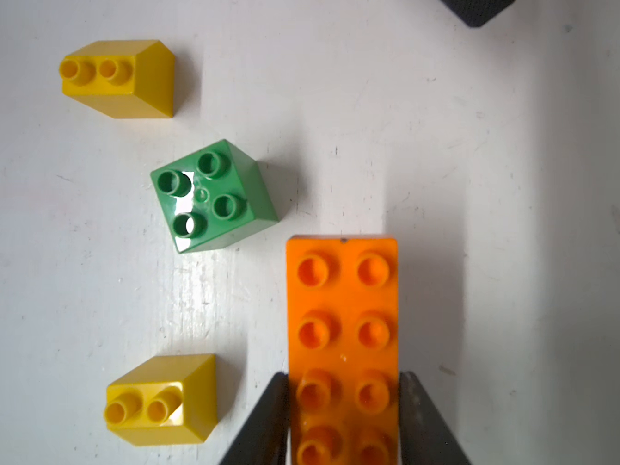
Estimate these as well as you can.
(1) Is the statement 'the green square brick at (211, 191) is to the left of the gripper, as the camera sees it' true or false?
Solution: true
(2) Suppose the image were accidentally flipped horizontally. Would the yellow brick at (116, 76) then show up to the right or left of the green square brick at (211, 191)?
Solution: right
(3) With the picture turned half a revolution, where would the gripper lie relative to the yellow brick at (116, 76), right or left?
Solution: left
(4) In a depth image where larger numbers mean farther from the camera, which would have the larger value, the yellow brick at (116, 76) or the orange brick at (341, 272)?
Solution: the yellow brick
